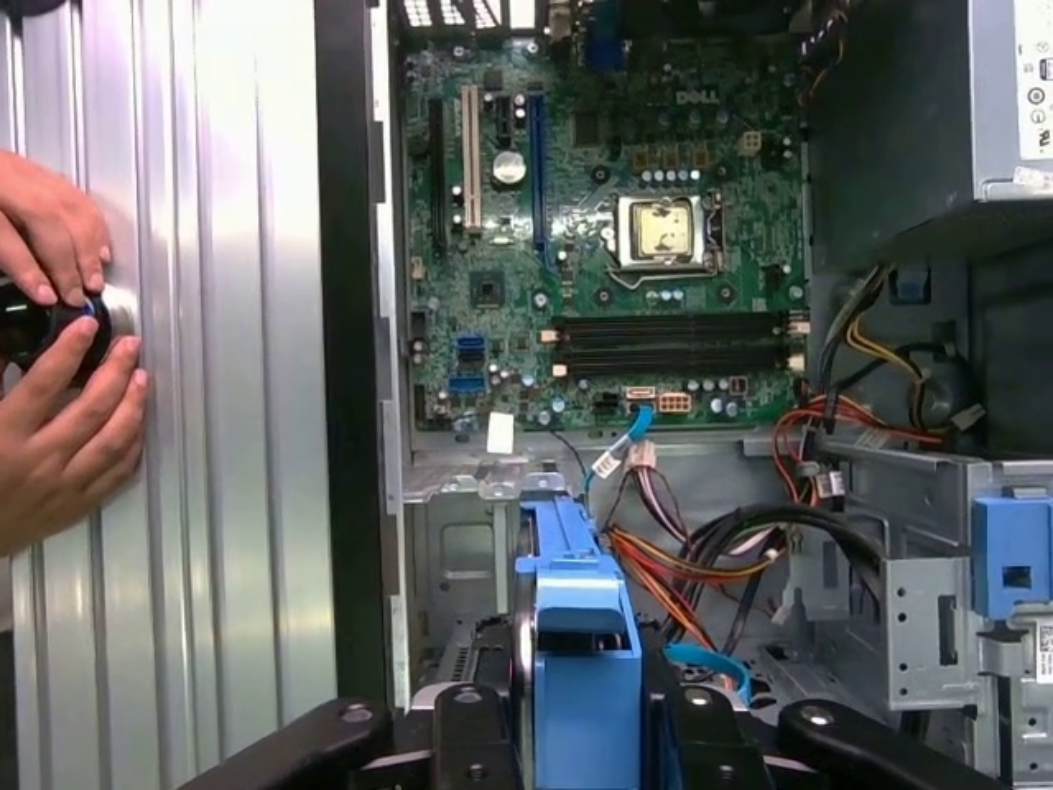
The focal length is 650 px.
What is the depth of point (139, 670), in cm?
42.2
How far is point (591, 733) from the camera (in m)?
0.118
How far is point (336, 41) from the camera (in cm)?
24.5
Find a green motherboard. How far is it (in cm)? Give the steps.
Location: (604, 262)
Edge pixels: (411, 237), (802, 229)
Span in pixels = √((802 − 411)² + (237 − 229)²) = 391 px
Actual span ≈ 24.3 cm
Distance from the camera = focal length × actual span ÷ span in pixels = 650 × 24.3 ÷ 391 = 40.4 cm
